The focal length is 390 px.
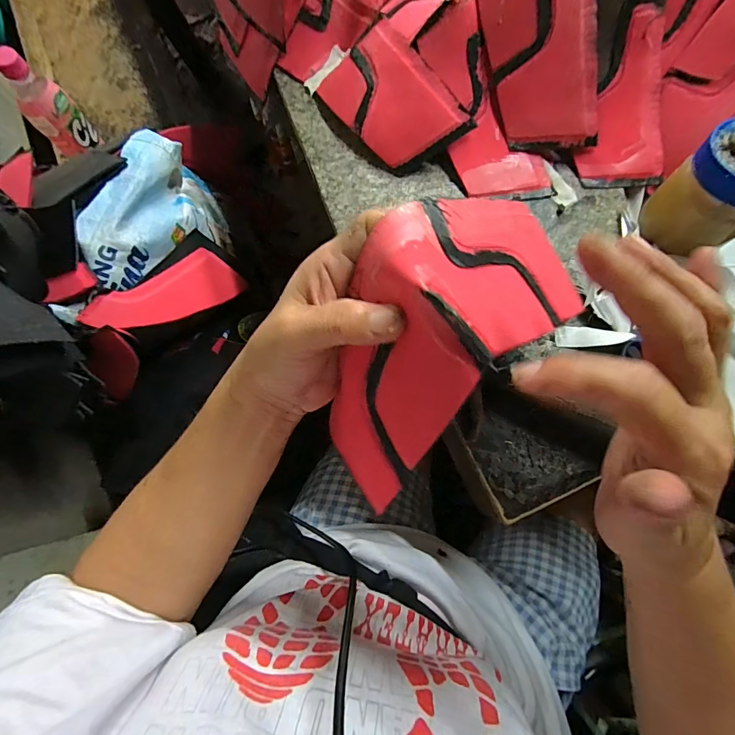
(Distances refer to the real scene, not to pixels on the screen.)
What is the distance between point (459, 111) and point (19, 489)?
2.069ft

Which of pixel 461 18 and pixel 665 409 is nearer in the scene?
pixel 665 409

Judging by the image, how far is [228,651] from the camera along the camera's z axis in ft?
0.765

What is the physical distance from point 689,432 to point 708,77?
388 mm

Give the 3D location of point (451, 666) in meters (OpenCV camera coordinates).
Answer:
(0.055, 0.194, 0.249)

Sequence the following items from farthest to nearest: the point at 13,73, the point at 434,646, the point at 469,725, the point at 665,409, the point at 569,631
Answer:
the point at 13,73 → the point at 569,631 → the point at 434,646 → the point at 469,725 → the point at 665,409

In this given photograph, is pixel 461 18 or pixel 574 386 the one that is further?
pixel 461 18

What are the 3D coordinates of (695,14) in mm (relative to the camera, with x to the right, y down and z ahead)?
(280, -300, 320)

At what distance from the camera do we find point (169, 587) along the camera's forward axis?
26.1cm

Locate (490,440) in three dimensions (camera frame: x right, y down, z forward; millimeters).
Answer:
(105, 62, 324)

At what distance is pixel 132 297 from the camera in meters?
0.450

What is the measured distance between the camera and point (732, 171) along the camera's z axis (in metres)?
0.268

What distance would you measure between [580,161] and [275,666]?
18.18 inches

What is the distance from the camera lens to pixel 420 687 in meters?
0.228

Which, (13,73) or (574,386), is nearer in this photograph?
(574,386)

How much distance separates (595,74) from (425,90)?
0.464ft

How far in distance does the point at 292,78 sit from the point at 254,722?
49.9 cm

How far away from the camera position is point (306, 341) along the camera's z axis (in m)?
0.185

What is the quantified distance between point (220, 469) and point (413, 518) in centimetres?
30.6

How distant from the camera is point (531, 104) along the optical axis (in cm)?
33.5

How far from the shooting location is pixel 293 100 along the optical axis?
1.264ft

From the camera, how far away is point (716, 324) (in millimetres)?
147

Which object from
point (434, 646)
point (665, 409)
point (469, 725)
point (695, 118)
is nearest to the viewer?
point (665, 409)
